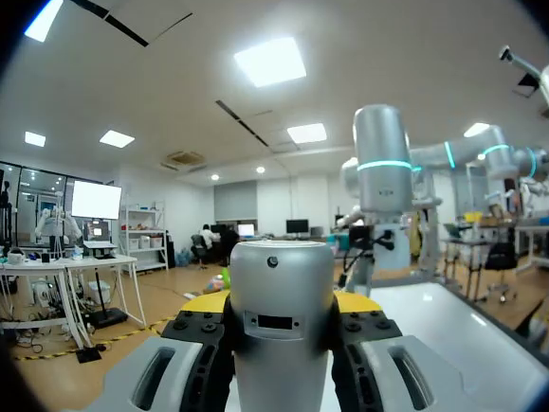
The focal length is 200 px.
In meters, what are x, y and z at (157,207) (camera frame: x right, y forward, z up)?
(-2.986, 4.529, -0.047)

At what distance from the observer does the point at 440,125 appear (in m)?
2.49

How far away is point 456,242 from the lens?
1.51 metres

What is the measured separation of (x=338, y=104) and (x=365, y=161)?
266.0 cm

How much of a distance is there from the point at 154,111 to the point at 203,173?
270.5 cm

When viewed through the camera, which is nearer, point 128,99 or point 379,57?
point 379,57

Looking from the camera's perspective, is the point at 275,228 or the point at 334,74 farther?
the point at 275,228

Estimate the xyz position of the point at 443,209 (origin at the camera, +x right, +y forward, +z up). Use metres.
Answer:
(4.371, 3.869, -0.096)

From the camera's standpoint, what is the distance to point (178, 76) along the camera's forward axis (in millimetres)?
1718

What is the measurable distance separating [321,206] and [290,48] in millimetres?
3922

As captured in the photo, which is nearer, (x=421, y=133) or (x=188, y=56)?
(x=188, y=56)

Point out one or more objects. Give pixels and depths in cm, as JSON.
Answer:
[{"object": "probe", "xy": [281, 332], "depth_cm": 7.0}]

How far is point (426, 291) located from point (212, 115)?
304.1 cm

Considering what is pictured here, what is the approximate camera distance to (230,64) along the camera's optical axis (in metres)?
1.70

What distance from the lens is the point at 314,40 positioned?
1376 mm

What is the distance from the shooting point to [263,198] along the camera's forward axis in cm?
538.2

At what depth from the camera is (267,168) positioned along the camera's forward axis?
4.87m

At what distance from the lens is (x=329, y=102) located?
2.44m
